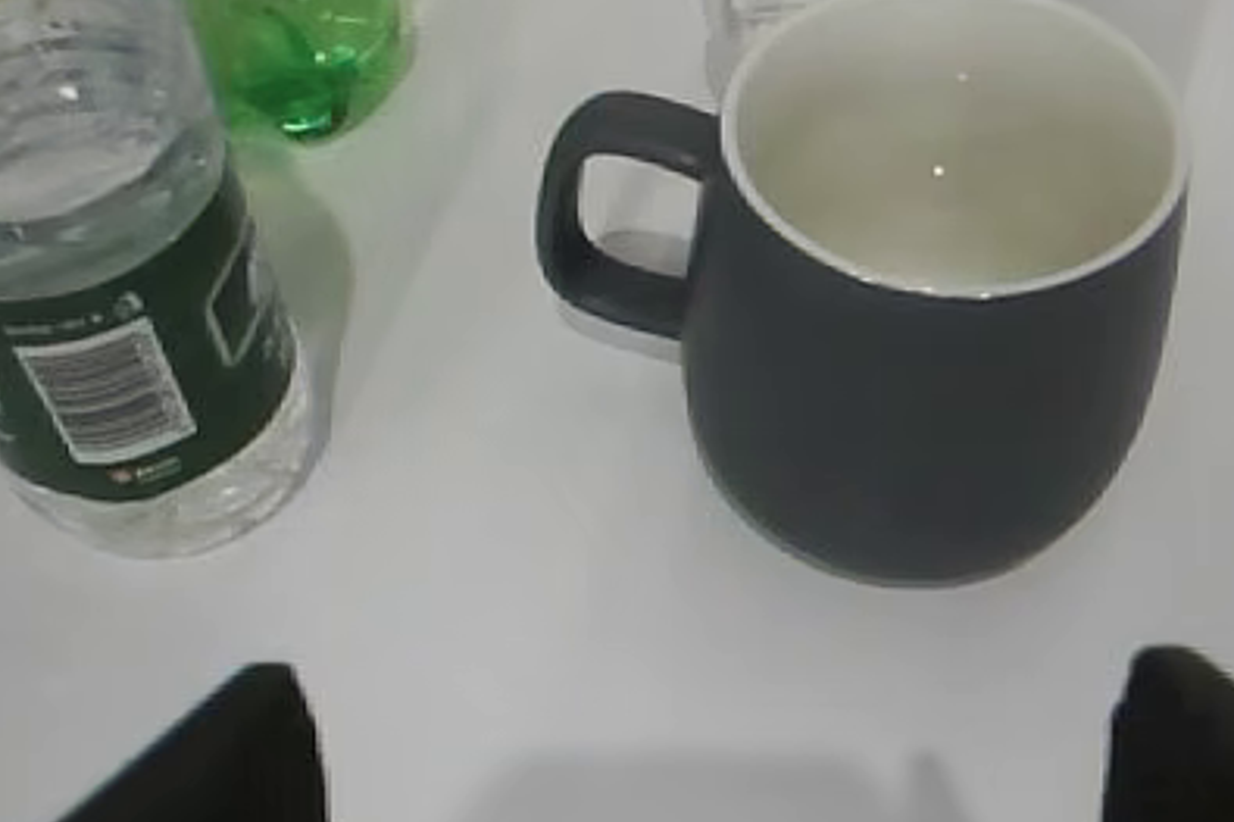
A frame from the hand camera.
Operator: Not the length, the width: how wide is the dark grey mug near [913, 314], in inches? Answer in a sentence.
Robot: Edge to edge, the dark grey mug near [913, 314] spans 3.9 inches.
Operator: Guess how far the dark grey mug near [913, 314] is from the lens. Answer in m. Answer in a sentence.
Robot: Seen from the camera, the dark grey mug near [913, 314] lies at a depth of 0.224 meters.
